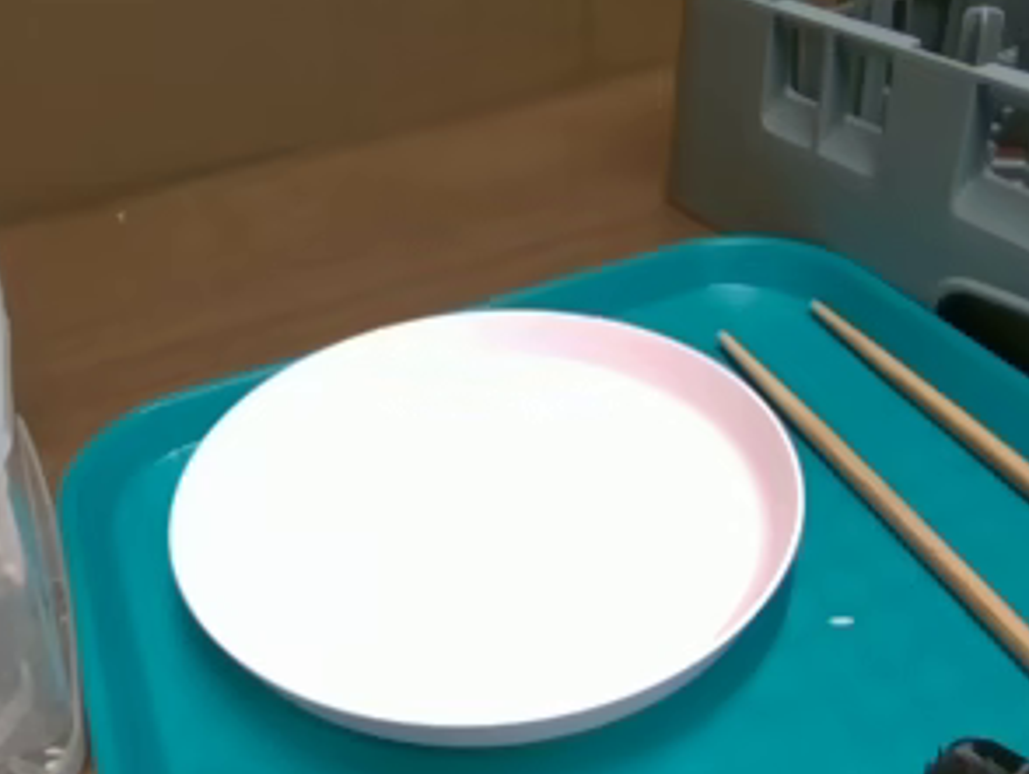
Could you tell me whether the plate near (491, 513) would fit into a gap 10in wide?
yes
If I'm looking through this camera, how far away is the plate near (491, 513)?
It's about 35cm away.
